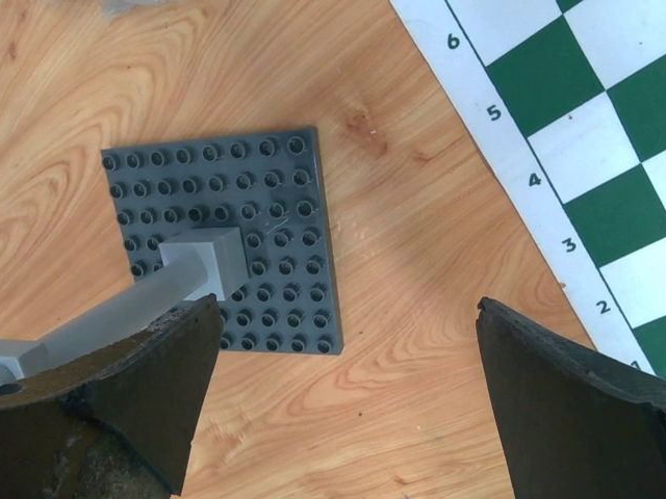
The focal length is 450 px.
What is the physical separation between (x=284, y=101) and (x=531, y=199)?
0.131 metres

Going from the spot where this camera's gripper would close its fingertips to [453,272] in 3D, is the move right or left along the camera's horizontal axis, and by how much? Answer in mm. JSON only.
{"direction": "right", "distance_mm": 58}

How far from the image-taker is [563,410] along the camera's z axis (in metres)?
0.088

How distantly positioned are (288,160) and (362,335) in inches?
4.24

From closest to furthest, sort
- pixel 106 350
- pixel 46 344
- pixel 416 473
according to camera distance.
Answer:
1. pixel 106 350
2. pixel 46 344
3. pixel 416 473

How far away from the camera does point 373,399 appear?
27.4 centimetres

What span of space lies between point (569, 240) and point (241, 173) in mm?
167

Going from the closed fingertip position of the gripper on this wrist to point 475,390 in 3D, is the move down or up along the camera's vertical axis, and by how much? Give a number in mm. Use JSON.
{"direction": "down", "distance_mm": 62}

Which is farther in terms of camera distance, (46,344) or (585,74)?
(585,74)

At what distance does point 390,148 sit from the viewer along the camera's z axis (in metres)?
0.224

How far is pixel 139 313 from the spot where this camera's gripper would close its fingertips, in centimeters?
8.7

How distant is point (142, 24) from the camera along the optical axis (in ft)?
0.783

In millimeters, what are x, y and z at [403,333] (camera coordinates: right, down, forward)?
(40, 48, 254)

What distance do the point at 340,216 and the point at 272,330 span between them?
3.12 inches

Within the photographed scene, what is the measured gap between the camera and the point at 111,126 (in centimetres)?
26.3

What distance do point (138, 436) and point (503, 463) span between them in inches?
9.44

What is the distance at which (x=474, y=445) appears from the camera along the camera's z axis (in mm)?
265

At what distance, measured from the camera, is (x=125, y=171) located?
258mm

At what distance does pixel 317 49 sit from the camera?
218mm

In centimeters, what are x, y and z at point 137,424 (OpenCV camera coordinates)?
(-4.0, 3.6, 9.2)

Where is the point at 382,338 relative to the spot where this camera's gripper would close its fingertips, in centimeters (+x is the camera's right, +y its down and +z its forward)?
(2.4, 3.2, 11.0)

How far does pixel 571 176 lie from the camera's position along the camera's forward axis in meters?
0.203

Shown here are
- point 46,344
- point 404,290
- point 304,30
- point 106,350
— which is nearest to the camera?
point 106,350

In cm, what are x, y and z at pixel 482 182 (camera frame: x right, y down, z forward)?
(7.3, -3.3, 21.6)

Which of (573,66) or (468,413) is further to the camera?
(468,413)

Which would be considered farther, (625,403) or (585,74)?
(585,74)
